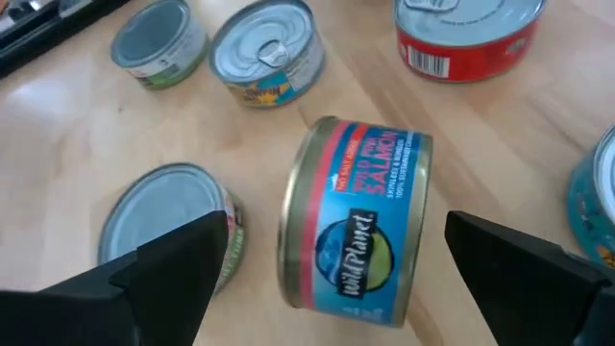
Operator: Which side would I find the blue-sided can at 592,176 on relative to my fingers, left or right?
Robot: right
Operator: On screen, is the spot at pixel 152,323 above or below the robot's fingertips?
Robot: below
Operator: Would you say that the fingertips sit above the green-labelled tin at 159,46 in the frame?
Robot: no
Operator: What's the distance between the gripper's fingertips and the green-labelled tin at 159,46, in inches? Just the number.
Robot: 10.0
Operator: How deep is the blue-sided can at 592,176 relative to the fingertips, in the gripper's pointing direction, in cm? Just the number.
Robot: 2.4
